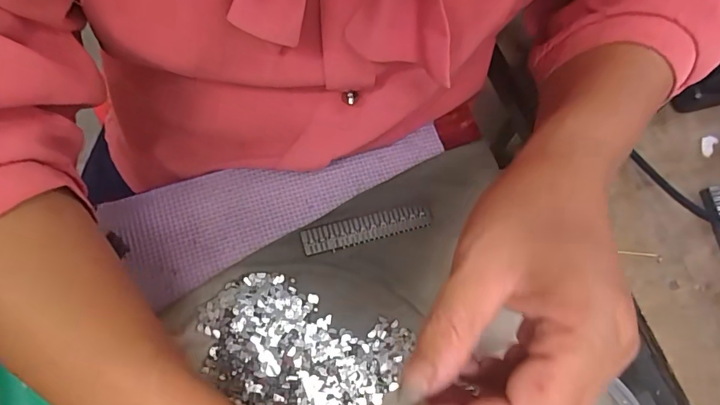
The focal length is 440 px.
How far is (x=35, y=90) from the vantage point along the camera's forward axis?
0.210m

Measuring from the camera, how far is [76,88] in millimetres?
225

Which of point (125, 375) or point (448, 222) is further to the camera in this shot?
point (448, 222)

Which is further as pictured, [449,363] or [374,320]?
[374,320]

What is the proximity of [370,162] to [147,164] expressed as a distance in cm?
21.2

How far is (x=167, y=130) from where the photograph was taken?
0.365m

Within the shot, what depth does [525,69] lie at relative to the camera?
0.369m

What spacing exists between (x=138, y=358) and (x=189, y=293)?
123 mm

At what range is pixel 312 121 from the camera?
310 mm

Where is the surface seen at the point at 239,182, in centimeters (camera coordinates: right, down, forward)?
(-9.3, -1.4, 34.2)

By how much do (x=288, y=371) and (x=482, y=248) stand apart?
0.634ft

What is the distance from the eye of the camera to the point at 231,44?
242 millimetres

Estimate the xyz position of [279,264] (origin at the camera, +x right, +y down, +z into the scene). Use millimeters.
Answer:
(-58, 46, 321)

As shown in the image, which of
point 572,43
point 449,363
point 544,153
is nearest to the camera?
point 449,363

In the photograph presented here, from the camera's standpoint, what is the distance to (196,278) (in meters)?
0.315

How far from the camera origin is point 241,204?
337mm

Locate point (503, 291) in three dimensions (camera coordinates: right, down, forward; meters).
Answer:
(0.049, 0.031, 0.150)

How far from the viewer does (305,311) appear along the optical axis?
0.313 meters

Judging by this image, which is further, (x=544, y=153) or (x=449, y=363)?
(x=544, y=153)

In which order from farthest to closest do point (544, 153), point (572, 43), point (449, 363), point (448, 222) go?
point (448, 222)
point (572, 43)
point (544, 153)
point (449, 363)

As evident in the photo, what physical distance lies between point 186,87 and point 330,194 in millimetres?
129

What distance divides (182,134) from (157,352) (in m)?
0.214

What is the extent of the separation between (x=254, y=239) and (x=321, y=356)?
99 mm
